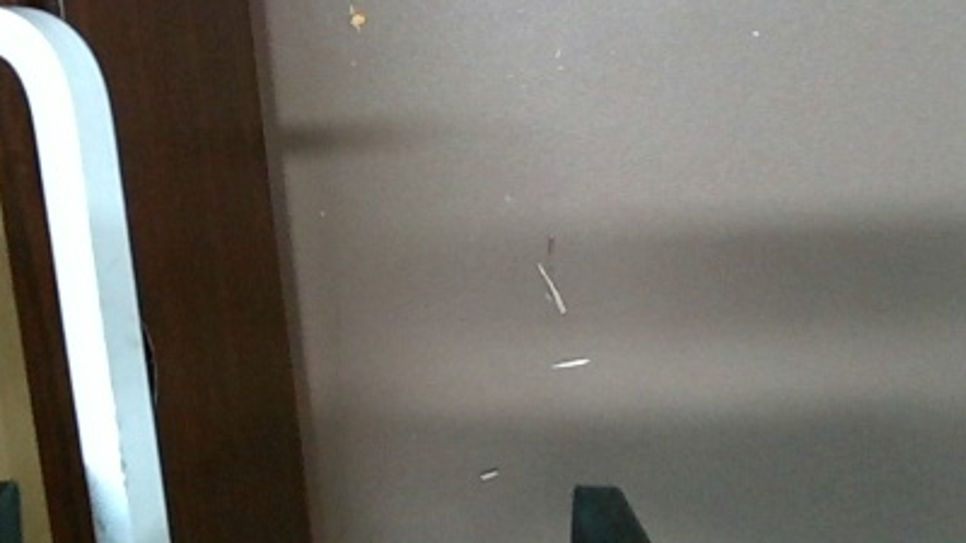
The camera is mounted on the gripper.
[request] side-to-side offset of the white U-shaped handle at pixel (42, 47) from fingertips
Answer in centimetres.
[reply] Looks like 4.0 centimetres left.
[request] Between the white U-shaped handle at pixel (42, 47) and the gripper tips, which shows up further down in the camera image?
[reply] The gripper tips are further down in the camera image.
